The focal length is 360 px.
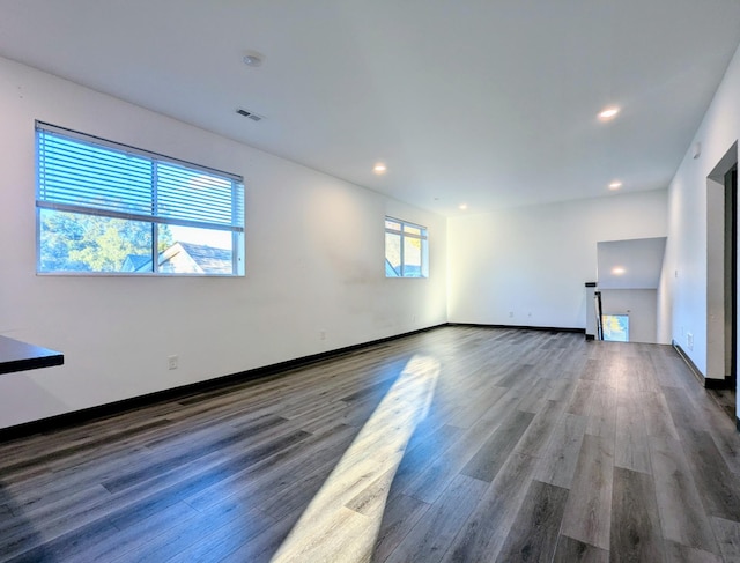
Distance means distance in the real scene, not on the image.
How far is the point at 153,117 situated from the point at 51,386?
8.09 ft

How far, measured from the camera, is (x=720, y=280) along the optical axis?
3.54 metres

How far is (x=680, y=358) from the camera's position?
4.86 meters

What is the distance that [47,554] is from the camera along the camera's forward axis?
146 cm

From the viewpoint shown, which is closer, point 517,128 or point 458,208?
point 517,128

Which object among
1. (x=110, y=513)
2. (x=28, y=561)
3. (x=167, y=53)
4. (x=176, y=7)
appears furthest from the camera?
(x=167, y=53)

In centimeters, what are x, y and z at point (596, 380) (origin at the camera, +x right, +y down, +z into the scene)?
(245, 108, 392)

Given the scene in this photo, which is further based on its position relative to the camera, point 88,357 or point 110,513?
point 88,357

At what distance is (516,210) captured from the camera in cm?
803

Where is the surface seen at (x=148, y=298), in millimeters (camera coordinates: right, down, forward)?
(-2055, 161, 3355)

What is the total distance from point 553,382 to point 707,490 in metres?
2.08

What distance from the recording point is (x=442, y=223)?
8.74 metres

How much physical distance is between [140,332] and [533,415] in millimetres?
3480

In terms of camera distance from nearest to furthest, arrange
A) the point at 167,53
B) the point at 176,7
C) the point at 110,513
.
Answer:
the point at 110,513 < the point at 176,7 < the point at 167,53

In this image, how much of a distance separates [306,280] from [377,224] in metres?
2.04

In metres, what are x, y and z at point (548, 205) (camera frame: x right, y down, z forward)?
(3.79, -1.62, 7.66)

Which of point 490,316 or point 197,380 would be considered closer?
point 197,380

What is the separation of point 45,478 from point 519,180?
20.8 feet

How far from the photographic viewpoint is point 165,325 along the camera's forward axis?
11.4 ft

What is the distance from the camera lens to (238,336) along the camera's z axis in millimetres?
4129

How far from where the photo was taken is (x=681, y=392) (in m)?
3.45

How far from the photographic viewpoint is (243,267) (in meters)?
4.20

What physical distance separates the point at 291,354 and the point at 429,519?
134 inches
